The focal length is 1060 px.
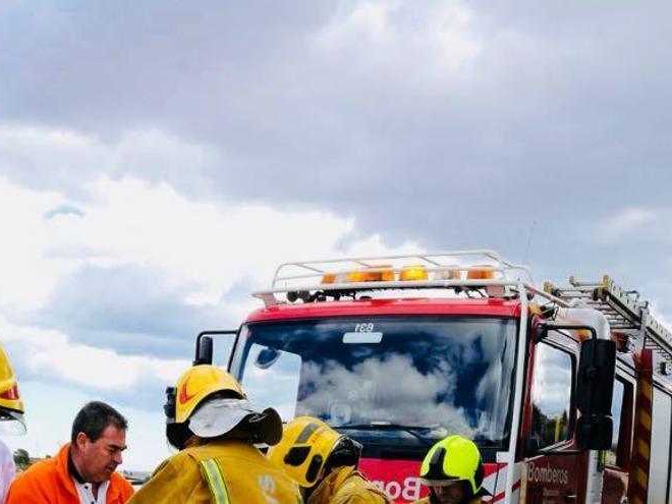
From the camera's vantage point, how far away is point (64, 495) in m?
4.90

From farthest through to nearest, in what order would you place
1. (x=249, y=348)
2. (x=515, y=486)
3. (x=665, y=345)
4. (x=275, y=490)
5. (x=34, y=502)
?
1. (x=665, y=345)
2. (x=249, y=348)
3. (x=515, y=486)
4. (x=34, y=502)
5. (x=275, y=490)

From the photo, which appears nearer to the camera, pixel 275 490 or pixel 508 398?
pixel 275 490

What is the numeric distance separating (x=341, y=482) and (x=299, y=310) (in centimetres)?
297

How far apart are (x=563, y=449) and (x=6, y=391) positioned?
16.3ft

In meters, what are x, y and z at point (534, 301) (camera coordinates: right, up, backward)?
(1.30, -0.33, -6.97)

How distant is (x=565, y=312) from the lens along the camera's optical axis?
771 cm

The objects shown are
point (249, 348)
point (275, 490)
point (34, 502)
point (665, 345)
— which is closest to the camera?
point (275, 490)

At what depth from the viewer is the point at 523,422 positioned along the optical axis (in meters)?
6.34

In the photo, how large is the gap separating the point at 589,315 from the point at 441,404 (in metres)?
1.74

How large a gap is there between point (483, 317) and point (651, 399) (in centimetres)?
302

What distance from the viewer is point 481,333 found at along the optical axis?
663 centimetres

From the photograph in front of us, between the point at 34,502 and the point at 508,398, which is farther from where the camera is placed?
the point at 508,398

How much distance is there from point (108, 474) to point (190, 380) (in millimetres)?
1708

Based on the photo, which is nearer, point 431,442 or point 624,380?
point 431,442

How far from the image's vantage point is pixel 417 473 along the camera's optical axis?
6148mm

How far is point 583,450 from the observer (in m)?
6.34

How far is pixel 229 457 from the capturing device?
10.9 feet

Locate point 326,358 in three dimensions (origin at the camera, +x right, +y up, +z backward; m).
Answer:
(-0.06, -0.71, -7.04)

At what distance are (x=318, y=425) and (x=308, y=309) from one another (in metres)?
2.65

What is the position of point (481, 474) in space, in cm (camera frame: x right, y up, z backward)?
(72, -110, -524)

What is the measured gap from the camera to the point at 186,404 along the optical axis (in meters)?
3.46

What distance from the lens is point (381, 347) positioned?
22.6 ft
